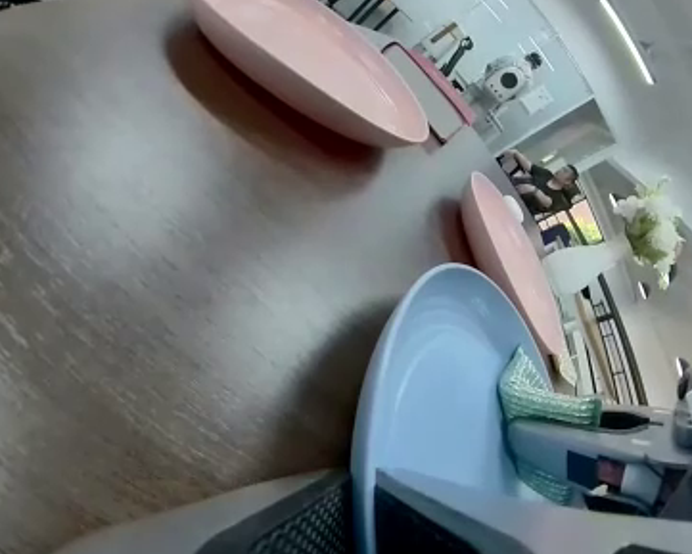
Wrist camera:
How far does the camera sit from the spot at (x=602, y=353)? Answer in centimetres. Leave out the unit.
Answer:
141.8
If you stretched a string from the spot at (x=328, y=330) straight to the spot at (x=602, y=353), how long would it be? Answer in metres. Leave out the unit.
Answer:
2.128
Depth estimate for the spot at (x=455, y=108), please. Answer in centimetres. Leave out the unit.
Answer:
40.3
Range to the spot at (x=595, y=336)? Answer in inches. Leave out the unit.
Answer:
54.5
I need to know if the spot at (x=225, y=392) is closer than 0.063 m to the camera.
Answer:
no
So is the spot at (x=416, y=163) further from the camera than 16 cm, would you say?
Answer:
yes
